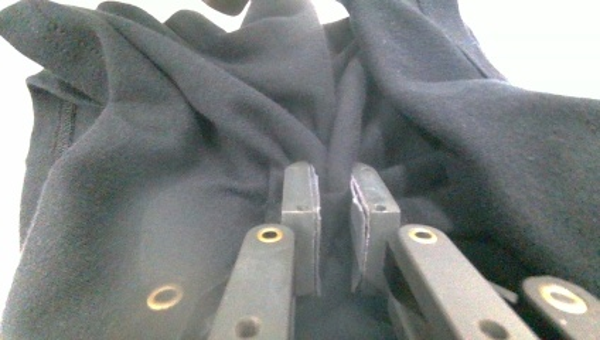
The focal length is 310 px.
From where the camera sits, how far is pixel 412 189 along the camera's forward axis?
104 mm

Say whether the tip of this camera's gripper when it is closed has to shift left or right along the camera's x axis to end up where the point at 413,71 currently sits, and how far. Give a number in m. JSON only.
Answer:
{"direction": "right", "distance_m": 0.036}

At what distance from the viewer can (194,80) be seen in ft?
0.39

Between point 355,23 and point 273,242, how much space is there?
11.4cm

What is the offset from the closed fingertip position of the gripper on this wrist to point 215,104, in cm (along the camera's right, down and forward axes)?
(-4.0, -3.3, 0.1)

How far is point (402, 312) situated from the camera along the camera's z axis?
0.07 m

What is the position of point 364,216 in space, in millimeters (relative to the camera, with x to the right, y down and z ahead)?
(17, 11, 78)

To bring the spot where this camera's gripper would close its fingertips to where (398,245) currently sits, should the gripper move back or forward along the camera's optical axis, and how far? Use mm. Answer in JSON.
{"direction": "back", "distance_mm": 45}

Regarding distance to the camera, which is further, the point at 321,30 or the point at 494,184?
the point at 321,30

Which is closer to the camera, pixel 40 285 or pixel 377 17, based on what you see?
pixel 40 285

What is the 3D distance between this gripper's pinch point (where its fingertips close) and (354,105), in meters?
0.04

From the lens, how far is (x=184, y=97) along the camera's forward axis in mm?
123

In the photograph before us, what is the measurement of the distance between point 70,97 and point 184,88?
0.186 feet

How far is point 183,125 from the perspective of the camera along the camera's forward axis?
0.378 ft

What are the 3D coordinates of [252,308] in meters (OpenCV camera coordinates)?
(-0.008, 0.023, 0.051)

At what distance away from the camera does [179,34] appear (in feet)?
0.50

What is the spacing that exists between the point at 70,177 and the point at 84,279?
31 mm

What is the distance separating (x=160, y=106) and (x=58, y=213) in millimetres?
51

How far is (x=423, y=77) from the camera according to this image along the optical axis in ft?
0.39

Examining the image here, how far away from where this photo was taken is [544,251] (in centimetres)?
8.2

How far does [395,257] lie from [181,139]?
8.4cm

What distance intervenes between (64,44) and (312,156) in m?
0.12

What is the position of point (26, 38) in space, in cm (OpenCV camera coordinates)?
(-11.7, -5.7, 13.1)

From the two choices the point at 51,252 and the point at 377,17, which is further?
the point at 377,17

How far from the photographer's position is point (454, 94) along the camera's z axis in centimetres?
10.0

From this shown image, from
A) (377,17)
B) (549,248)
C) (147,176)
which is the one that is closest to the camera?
(549,248)

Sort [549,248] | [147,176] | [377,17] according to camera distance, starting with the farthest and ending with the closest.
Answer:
[377,17]
[147,176]
[549,248]
